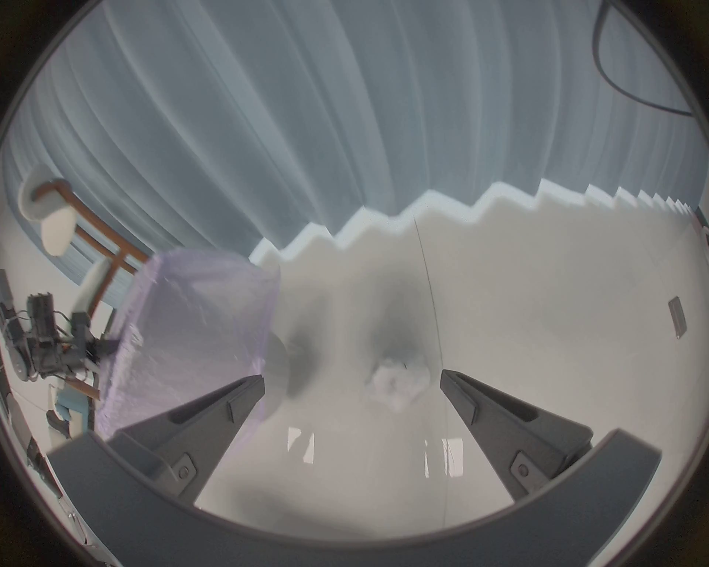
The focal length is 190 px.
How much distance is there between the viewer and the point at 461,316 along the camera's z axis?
0.355m

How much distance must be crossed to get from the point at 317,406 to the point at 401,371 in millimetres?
203

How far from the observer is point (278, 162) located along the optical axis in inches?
16.80

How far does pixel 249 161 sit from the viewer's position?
0.410 metres

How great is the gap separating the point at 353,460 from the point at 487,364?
0.305 metres

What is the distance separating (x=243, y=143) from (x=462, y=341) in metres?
0.675

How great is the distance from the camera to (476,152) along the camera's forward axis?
1.021 ft

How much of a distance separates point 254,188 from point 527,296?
0.720 m

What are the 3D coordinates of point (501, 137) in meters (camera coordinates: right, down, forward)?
(0.318, -0.314, 0.281)

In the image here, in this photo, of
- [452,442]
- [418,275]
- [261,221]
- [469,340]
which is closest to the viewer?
[452,442]

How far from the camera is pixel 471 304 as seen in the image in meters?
0.358

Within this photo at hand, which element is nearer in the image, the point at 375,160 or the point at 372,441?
the point at 372,441

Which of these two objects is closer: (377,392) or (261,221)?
(377,392)

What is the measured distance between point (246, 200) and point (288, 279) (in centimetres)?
25.9

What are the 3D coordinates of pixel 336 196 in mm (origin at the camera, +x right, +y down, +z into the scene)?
(-45, -240, 495)

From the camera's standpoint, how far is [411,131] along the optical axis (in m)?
0.351

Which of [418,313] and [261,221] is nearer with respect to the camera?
[418,313]

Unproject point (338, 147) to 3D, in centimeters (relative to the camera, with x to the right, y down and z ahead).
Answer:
(-3.6, -33.9, 41.2)

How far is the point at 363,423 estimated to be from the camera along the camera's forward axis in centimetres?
31.0

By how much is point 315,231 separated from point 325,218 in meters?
0.136

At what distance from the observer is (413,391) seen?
29.0 cm

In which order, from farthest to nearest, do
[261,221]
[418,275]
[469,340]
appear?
[261,221] > [418,275] > [469,340]

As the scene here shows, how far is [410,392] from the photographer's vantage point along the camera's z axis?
0.950 ft
